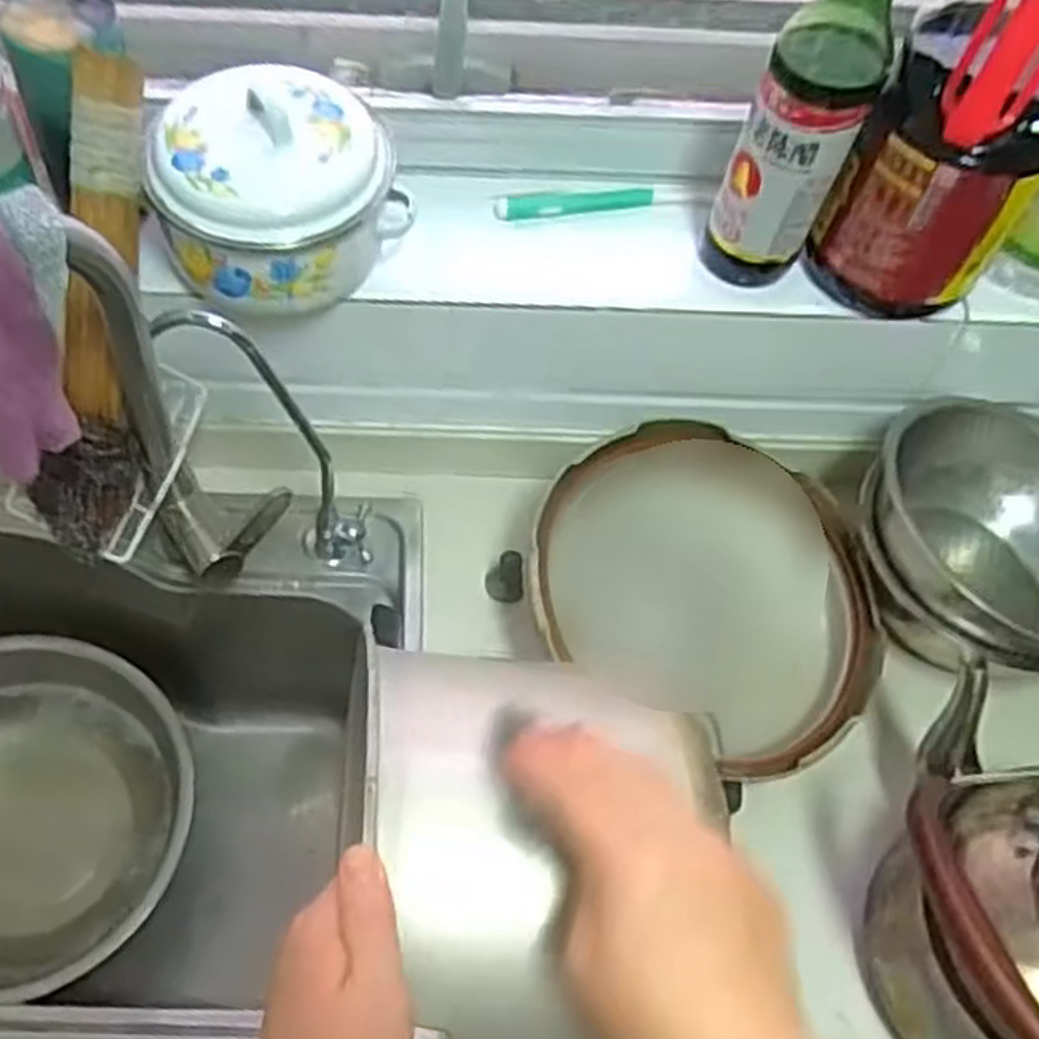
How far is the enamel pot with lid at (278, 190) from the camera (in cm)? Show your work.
Opposite edges: (148, 201), (412, 202)
Physical span ≈ 17.3 cm
Apparent span = √((412 - 148)² + (202 - 201)²) = 264 px
Focal length ≈ 970 px
Depth = focal length × physical span / apparent span = 970 × 17.3 / 264 = 63.6 cm
